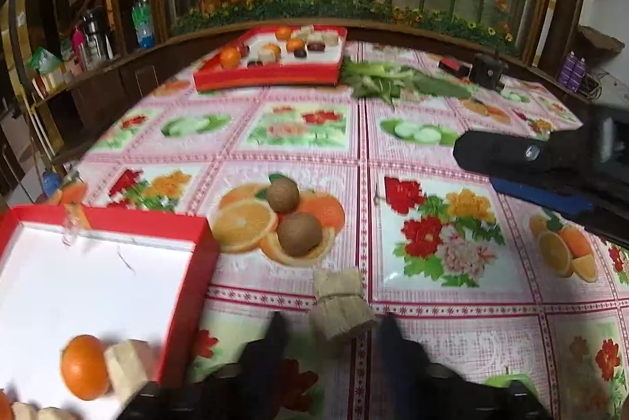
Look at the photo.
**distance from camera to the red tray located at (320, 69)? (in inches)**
Maybe 11.2 inches.

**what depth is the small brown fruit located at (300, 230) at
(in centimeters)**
Somewhere near 14.9 centimeters.

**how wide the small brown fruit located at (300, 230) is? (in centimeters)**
The small brown fruit located at (300, 230): about 2.5 centimeters.

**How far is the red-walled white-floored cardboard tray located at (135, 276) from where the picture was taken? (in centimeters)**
13.4 centimeters.

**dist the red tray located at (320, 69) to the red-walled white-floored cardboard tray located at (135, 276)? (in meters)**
approx 0.296 meters

